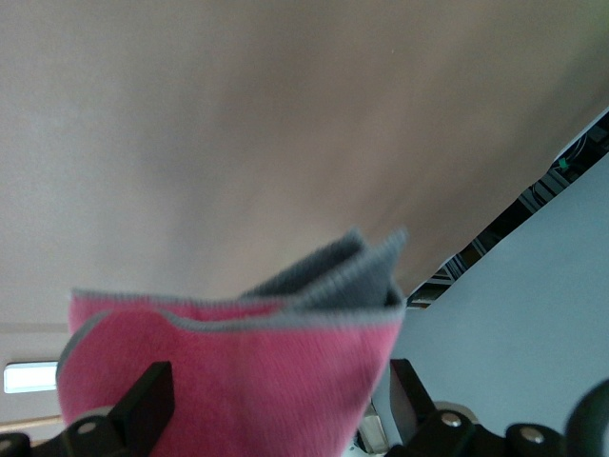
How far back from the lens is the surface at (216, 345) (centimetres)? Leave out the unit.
16.5
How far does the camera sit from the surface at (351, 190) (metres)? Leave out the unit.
0.564
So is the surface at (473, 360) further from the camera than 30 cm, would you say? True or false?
True.
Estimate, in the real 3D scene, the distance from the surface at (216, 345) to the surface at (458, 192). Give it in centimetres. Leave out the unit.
58.1
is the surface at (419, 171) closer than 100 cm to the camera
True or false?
True.
